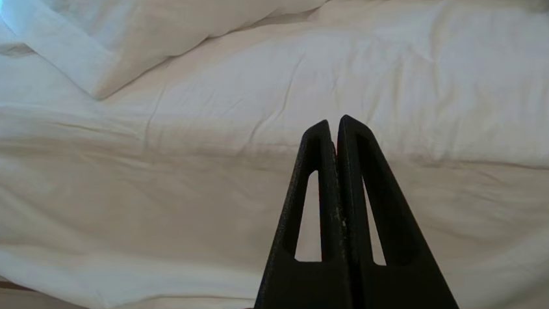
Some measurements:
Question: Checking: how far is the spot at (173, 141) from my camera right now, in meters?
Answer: Approximately 0.431 m.

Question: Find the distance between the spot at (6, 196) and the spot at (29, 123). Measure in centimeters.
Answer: Looks like 12.5 cm.

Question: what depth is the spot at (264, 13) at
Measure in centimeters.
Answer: Roughly 50.0 cm from the viewpoint.

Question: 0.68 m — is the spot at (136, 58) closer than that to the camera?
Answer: yes

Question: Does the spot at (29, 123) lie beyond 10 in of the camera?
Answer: yes

